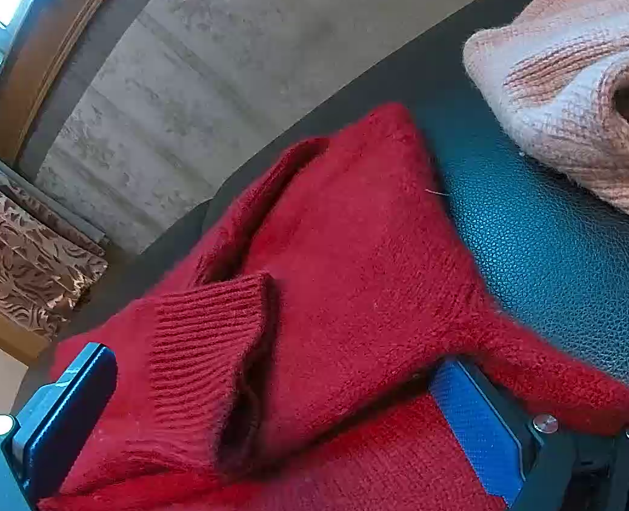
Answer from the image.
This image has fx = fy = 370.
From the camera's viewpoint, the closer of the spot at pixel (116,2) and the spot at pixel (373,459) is the spot at pixel (373,459).
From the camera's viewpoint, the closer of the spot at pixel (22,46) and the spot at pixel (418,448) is the spot at pixel (418,448).
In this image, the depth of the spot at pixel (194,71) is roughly 52.6 cm.
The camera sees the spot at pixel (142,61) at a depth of 50.2 cm.
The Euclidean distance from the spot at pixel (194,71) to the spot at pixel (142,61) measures 9.0 cm.
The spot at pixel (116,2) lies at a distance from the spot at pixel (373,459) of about 65.1 cm.
